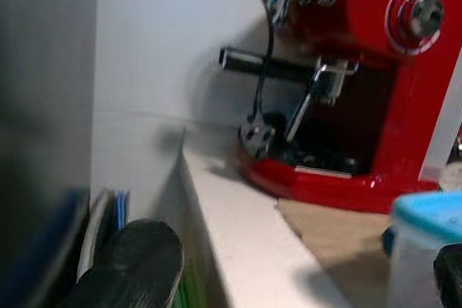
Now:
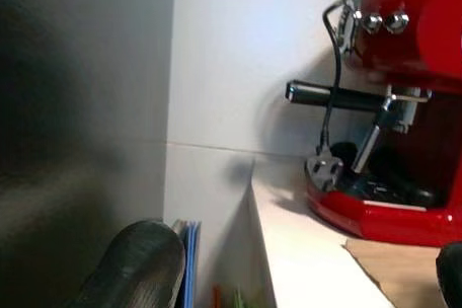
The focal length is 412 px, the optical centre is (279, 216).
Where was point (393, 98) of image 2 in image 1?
[323, 70]
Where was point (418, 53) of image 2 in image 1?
[347, 26]
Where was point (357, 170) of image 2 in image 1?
[288, 138]
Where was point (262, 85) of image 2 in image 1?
[194, 51]
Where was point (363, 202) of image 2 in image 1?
[294, 169]
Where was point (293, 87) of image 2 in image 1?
[226, 54]
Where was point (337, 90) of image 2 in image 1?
[269, 60]
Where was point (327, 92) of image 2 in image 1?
[260, 61]
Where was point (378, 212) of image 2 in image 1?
[308, 179]
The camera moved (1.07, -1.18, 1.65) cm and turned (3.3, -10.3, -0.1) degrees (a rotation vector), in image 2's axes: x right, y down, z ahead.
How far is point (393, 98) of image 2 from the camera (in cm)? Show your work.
Match in image 1: (323, 70)
Lens distortion: small
Corrected for the turn = (323, 70) rotated by (-3.3, 10.3, 0.1) degrees = (399, 92)
Disparity in x = 399 - 393 = 6 px, too small to triangulate
Depth by eye ≈ 44.2 cm
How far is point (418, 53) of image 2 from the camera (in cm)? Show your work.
Match in image 1: (347, 26)
Lens distortion: small
Corrected for the turn = (347, 26) rotated by (-3.3, 10.3, 0.1) degrees = (424, 46)
Disparity in y = 46 - 53 = -7 px, too small to triangulate
Depth by eye ≈ 39.5 cm
